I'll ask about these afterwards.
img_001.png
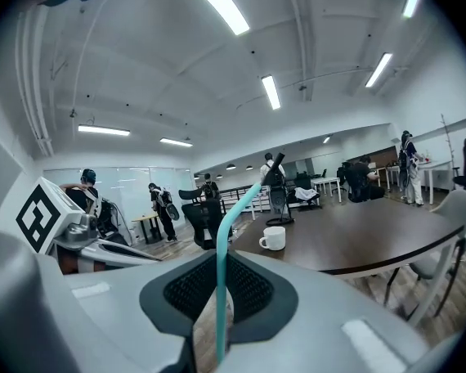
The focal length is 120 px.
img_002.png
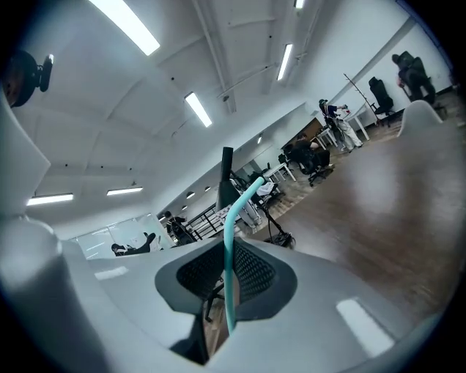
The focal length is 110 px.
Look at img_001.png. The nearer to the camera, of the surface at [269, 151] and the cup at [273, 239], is the cup at [273, 239].
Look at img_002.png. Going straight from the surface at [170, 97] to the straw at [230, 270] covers 3.26 m.
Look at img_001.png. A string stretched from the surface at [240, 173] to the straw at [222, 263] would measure 5.39 m.
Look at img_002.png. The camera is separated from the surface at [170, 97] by 1.98 m.
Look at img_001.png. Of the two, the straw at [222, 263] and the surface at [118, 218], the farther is the surface at [118, 218].
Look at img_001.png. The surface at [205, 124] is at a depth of 4.49 m.
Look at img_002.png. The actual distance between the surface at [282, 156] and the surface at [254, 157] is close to 1.21 m.
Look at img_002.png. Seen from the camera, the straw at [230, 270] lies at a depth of 0.10 m.
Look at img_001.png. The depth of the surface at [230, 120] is 4.50 m.
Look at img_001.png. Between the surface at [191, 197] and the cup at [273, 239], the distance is 1.03 m.
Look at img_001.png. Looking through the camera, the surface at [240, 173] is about 5.44 m away.
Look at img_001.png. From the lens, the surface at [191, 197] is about 1.31 m away.
